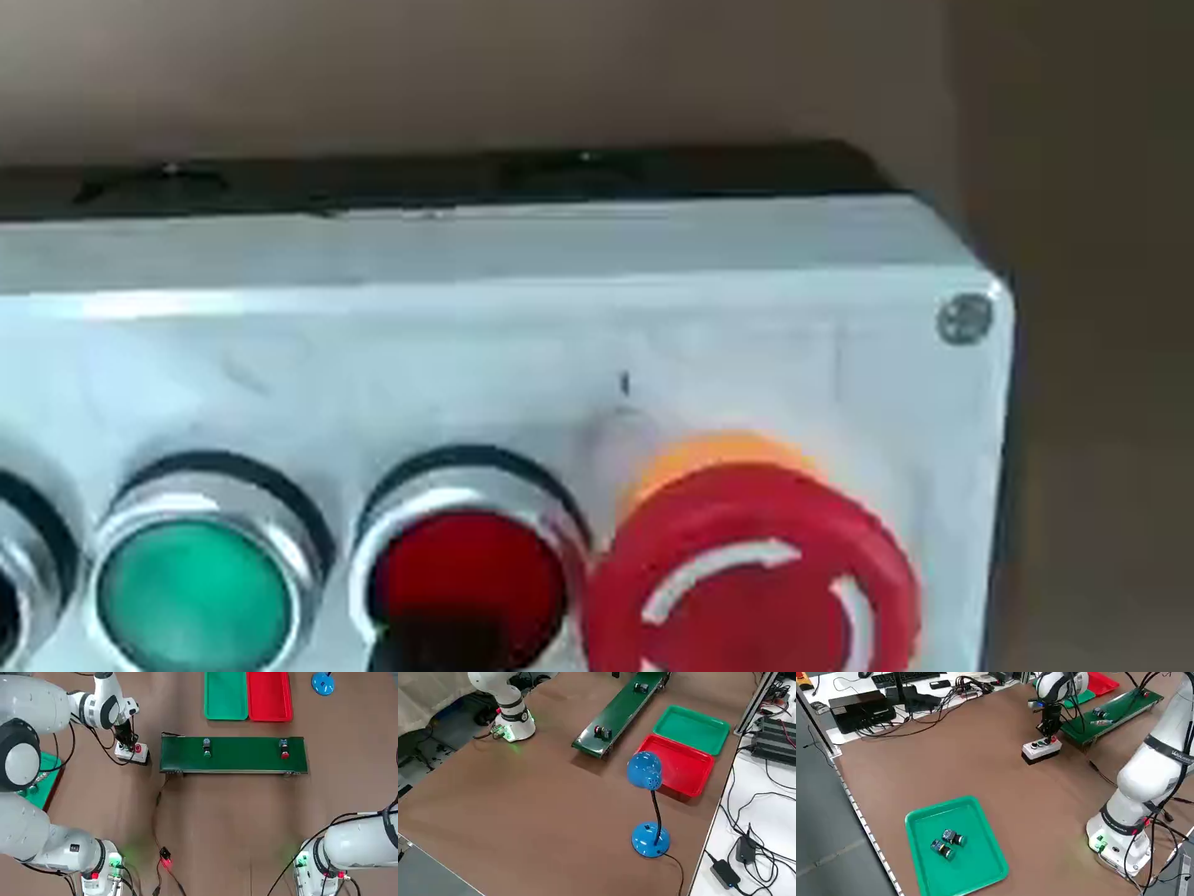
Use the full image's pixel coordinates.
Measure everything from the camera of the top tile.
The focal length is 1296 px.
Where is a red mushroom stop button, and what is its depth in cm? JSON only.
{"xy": [749, 604], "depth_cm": 14.5}
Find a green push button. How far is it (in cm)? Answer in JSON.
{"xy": [211, 597], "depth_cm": 15.8}
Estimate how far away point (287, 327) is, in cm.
15.8
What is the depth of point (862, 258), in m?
0.161
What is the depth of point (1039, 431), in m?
0.235
